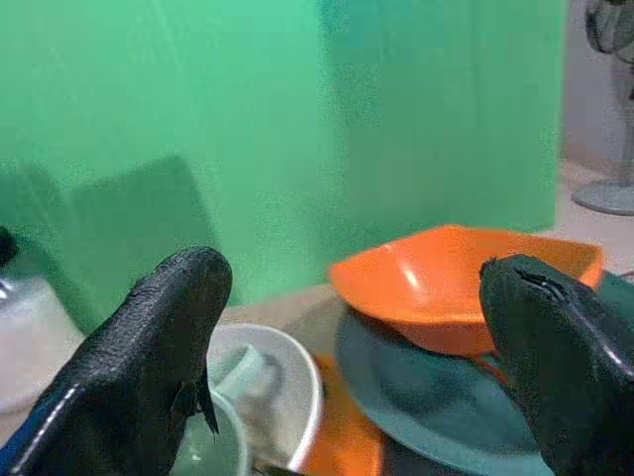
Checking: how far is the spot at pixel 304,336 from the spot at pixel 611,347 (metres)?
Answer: 0.35 meters
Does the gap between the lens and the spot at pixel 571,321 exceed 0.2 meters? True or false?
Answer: false
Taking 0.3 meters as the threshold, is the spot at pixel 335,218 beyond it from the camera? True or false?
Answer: true
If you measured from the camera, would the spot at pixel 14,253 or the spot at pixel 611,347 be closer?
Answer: the spot at pixel 611,347
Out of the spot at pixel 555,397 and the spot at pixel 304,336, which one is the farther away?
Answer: the spot at pixel 304,336
